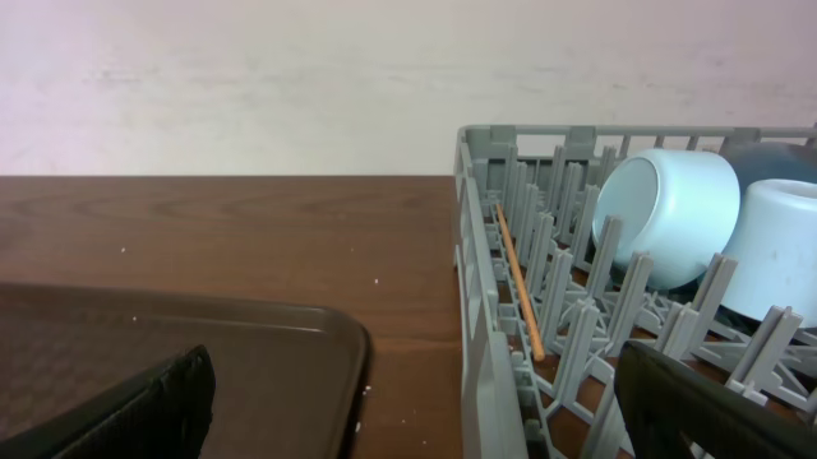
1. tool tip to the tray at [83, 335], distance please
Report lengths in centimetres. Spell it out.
thirty-six centimetres
